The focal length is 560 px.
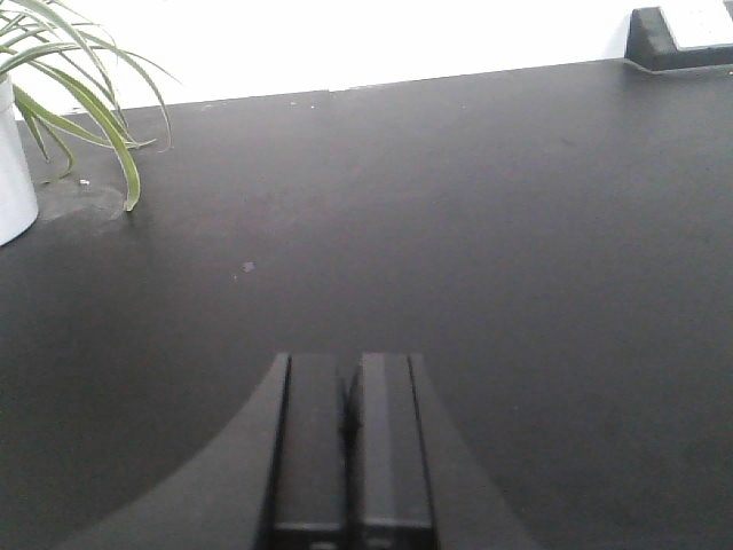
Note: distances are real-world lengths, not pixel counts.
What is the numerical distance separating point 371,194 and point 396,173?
0.157 feet

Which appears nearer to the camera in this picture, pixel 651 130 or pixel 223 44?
pixel 651 130

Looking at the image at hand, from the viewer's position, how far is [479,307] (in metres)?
0.361

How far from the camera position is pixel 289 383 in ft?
0.347

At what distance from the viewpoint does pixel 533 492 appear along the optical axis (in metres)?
0.245

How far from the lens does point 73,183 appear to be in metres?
0.614

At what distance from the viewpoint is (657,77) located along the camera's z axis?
723 mm

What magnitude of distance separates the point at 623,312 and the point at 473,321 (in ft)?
0.292

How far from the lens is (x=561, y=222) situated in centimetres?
44.2

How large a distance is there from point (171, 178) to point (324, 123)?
8.05 inches

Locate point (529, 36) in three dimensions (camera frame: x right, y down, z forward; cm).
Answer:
(26.2, -31.8, 84.5)

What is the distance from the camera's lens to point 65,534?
0.251 metres

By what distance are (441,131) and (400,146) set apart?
2.33 inches

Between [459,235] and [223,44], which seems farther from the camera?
[223,44]

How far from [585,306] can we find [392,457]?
0.299 metres

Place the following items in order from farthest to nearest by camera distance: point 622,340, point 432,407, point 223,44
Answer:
1. point 223,44
2. point 622,340
3. point 432,407

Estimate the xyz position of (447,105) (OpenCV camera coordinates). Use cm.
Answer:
(11.8, -18.0, 71.0)

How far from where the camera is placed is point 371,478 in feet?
0.271

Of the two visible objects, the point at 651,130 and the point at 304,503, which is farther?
the point at 651,130

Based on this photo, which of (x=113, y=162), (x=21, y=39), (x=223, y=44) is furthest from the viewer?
(x=223, y=44)

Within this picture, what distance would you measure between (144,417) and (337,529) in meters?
0.261

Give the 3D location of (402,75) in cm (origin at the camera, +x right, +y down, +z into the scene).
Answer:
(7.4, -26.2, 84.9)

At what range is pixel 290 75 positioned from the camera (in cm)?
83.1
